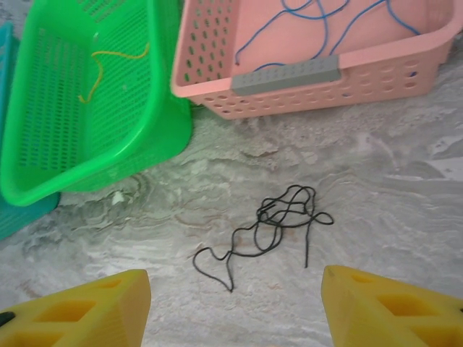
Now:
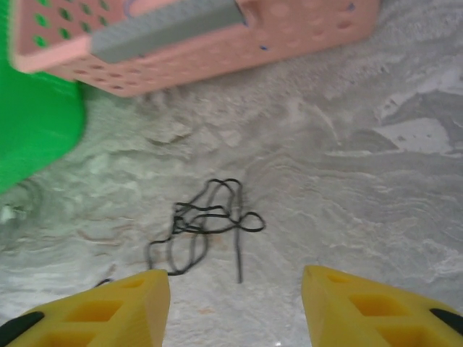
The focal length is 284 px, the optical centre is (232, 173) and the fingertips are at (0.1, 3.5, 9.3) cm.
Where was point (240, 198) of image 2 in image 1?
[313, 203]
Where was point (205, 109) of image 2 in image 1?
[291, 134]
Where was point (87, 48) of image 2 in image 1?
[230, 85]
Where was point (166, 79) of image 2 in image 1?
[265, 110]
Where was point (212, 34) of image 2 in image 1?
[313, 83]
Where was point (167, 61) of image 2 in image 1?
[273, 97]
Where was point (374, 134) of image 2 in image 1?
[426, 165]
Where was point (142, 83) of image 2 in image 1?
[245, 110]
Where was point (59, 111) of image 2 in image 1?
[180, 125]
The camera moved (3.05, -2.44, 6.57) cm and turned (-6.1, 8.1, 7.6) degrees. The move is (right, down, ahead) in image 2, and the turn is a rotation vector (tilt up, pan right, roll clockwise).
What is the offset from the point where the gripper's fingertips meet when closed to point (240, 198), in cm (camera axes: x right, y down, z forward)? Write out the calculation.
In image 1: (313, 203)
Lens distortion: small
With the camera's turn undone = (313, 203) rotated by (6.1, -8.1, -7.6) degrees = (272, 164)
Disparity in y = 164 - 198 = -34 px
Pixels from centre = 164 - 173 = -9 px
Depth = (focal length × move down - pixels from centre × move ahead) / disparity = (284 × (-2.44) - (-9) × 6.57) / (-34) = (-692.96 - (-59.13)) / (-34) = -633.83 / (-34) = 18.6 cm
Right of the camera = (x - centre x) × depth / focal length = (240 - 232) × 18.6 / 284 = 0.5 cm
Down from the camera = (y - centre y) × depth / focal length = (198 - 173) × 18.6 / 284 = 1.6 cm
Offset = (right, down, depth) - fingertips = (0.5, 1.6, 18.6) - (0.1, 3.5, 9.3) = (0.4, -1.9, 9.3) cm
If I closed now, would that point be between the fingertips? no
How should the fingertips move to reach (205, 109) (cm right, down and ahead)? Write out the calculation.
In image 1: (291, 134)
Lens distortion: small
With the camera's turn undone = (291, 134) rotated by (6.1, -8.1, -7.6) degrees = (243, 99)
Disparity in x = 243 - 205 = 38 px
Pixels from centre = 243 - 232 = 11 px
Depth = (focal length × move right - pixels from centre × move ahead) / disparity = (284 × 3.05 - 11 × 6.57) / 38 = (866.2 - 72.27) / 38 = 793.93 / 38 = 20.9 cm
Right of the camera = (x - centre x) × depth / focal length = (205 - 232) × 20.9 / 284 = -2.0 cm
Down from the camera = (y - centre y) × depth / focal length = (109 - 173) × 20.9 / 284 = -4.7 cm
Offset = (right, down, depth) - fingertips = (-2.0, -4.7, 20.9) - (0.1, 3.5, 9.3) = (-2.1, -8.2, 11.6) cm
If I closed now, would that point be between the fingertips? no
